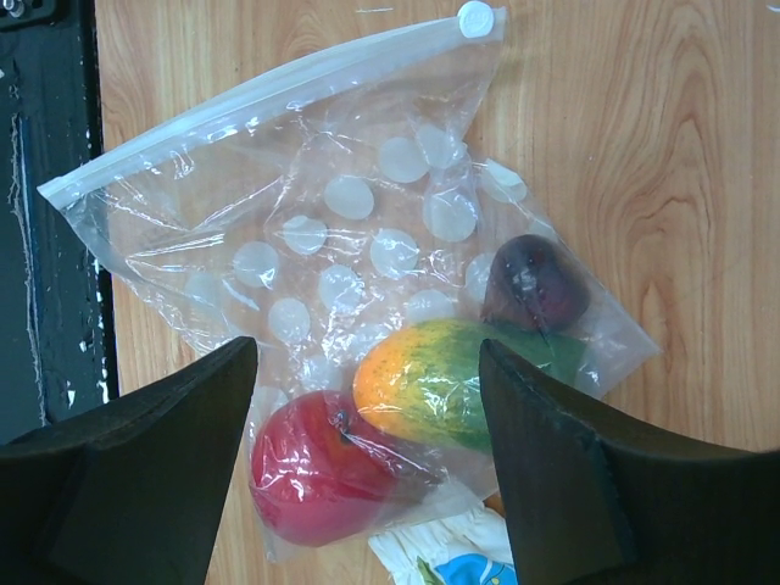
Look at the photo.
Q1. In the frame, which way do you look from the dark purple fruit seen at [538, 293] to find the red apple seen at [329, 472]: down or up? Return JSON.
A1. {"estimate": "down"}

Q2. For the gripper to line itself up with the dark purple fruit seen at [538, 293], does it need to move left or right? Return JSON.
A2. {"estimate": "right"}

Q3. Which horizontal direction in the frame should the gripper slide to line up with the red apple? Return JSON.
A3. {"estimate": "left"}

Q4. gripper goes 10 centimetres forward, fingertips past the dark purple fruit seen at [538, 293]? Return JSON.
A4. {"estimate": true}

